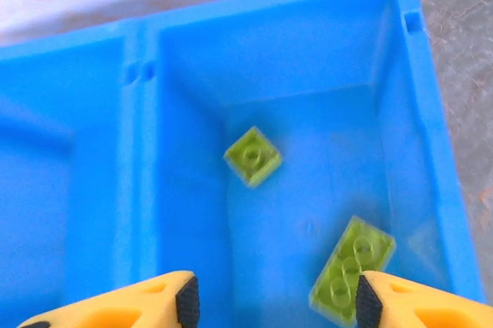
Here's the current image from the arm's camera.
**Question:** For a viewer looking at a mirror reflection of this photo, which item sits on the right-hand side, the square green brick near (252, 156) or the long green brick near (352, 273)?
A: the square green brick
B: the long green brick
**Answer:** A

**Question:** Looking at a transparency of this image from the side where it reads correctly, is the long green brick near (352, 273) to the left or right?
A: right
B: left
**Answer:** A

